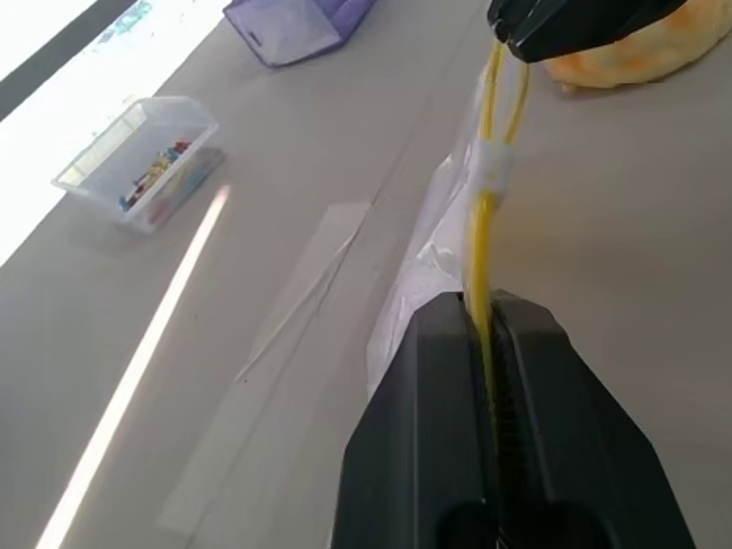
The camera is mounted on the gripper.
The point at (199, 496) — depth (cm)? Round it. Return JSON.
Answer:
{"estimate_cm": 26}
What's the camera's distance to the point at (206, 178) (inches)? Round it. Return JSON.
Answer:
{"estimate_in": 18}
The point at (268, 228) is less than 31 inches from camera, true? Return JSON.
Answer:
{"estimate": true}
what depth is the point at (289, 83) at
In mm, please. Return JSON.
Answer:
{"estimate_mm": 492}
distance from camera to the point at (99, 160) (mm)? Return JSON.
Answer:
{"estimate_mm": 493}
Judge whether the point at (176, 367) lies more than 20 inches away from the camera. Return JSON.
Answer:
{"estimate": false}
